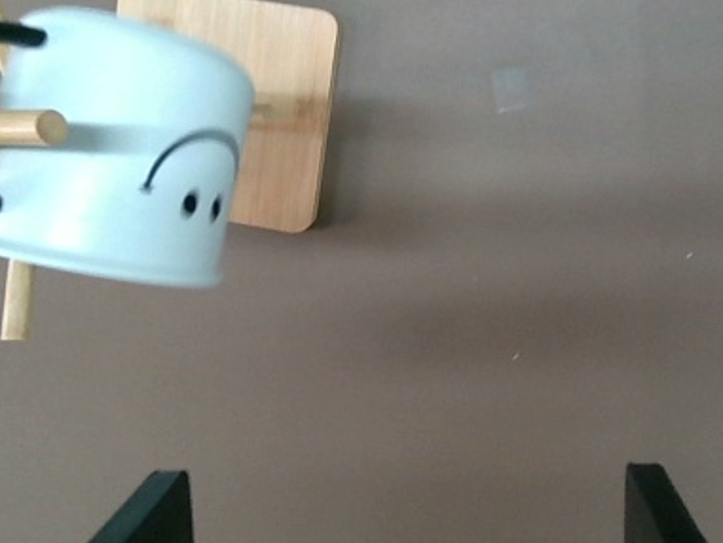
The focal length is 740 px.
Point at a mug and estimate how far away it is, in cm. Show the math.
Location: (126, 202)
Edge pixels: (35, 263), (85, 7)
Size in the image = √((85 - 35)² + (263 - 7)²) = 261 px
Physical size ≈ 8.8 cm
Distance = focal length × physical size / size in the image = 740 × 8.8 / 261 = 25.0 cm
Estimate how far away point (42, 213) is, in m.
0.242
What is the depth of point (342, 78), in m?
0.525
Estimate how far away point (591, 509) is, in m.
0.560
